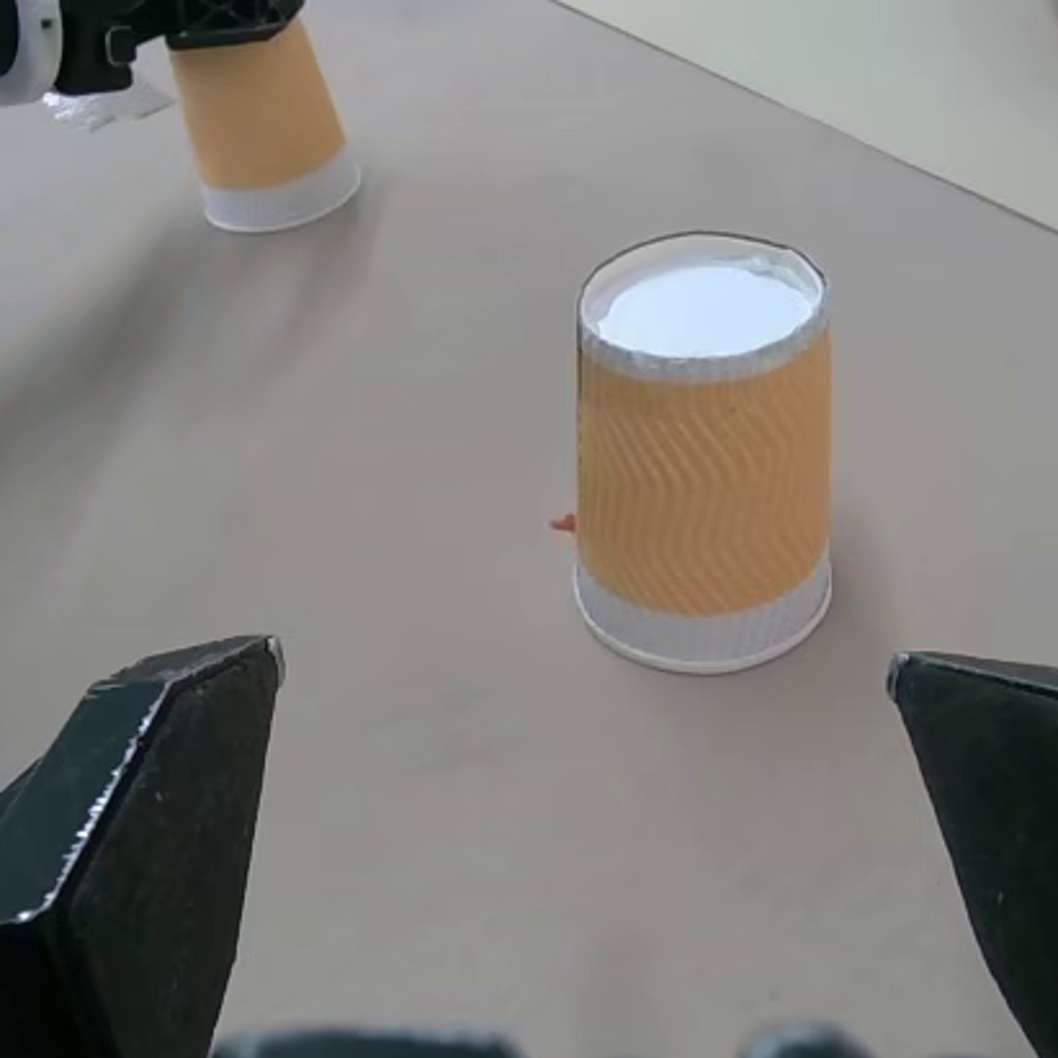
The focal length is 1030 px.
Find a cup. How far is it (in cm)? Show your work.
Pixel: (704, 577)
Endpoints: (702, 235), (702, 673)
Apparent span = 673 − 235 = 438 px
True span ≈ 10.2 cm
Depth = focal length × true span ÷ apparent span = 1030 × 10.2 ÷ 438 = 24.0 cm
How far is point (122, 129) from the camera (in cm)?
55.9
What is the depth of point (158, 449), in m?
0.35
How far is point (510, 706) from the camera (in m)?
0.25
